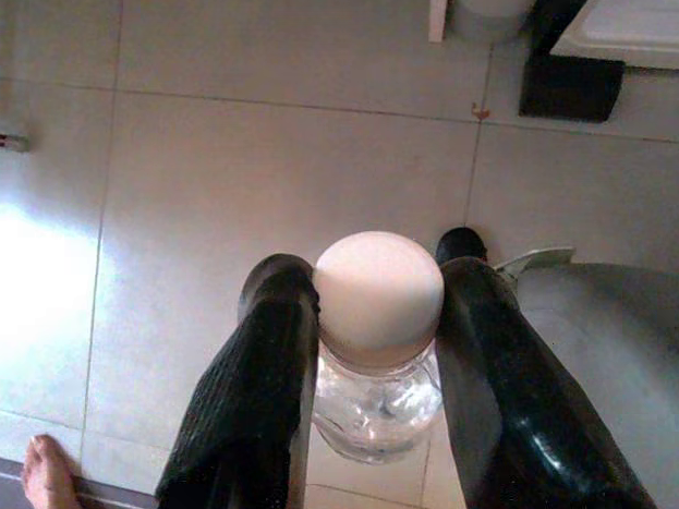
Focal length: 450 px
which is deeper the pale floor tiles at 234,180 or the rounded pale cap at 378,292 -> the pale floor tiles
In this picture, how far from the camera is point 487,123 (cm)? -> about 60 centimeters
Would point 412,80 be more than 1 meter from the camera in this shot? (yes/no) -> no
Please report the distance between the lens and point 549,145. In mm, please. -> about 585 millimeters
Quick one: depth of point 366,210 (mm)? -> about 633 millimeters
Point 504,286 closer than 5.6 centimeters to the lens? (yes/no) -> no
